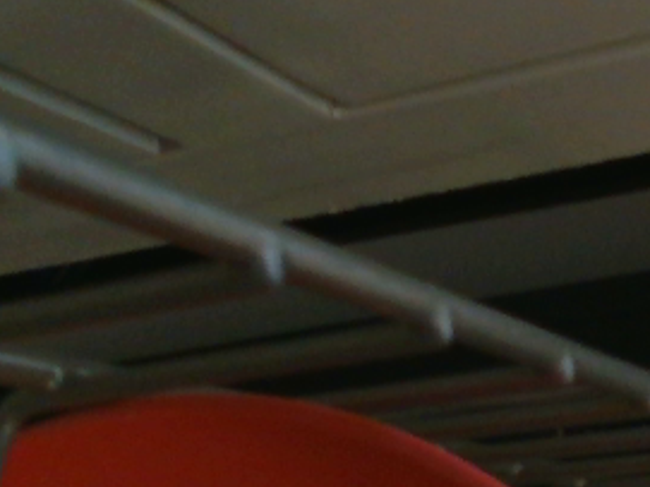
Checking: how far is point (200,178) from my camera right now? 35.0 centimeters.
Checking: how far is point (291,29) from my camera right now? 27.3 centimeters.
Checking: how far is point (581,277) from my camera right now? 39.7 centimeters.
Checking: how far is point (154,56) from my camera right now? 28.5 centimeters.
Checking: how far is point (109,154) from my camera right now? 33.2 centimeters.
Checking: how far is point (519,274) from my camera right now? 40.5 centimeters.
